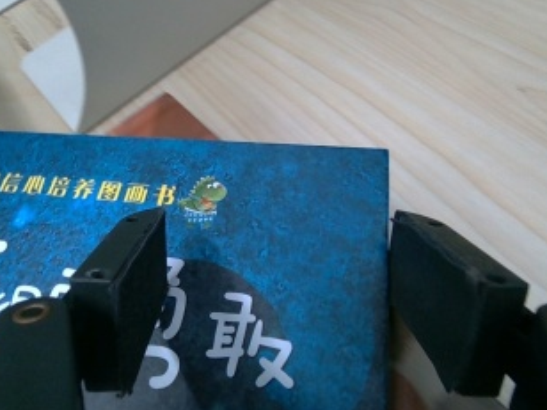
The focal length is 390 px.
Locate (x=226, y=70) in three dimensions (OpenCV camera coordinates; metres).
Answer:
(-0.024, -0.069, 0.197)

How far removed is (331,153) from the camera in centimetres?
11.1

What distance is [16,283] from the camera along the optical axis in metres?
0.090

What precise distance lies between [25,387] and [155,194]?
0.062 m

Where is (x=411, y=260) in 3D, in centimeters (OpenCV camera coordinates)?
(2.9, 1.2, 8.6)

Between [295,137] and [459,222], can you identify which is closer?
[459,222]

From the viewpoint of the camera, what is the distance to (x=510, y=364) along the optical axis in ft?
0.225

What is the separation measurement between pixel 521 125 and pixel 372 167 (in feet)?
0.318

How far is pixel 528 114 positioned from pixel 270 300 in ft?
0.477

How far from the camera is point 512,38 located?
188 millimetres

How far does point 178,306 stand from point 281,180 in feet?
0.137

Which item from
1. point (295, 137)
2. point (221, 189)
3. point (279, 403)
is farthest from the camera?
point (295, 137)

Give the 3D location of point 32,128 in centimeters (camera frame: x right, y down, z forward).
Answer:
(-12.7, -4.0, 19.3)

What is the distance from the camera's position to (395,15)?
20.3 centimetres

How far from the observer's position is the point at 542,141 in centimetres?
16.2

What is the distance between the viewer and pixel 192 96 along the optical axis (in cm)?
19.1

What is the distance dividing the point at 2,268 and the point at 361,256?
9.0 cm

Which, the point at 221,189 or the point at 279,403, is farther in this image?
the point at 221,189

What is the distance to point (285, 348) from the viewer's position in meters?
0.083

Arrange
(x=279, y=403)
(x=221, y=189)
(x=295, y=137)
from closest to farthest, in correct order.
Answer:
(x=279, y=403) → (x=221, y=189) → (x=295, y=137)

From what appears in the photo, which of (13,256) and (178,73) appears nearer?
(13,256)

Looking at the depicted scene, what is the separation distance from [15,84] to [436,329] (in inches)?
9.59

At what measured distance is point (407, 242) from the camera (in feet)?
0.286
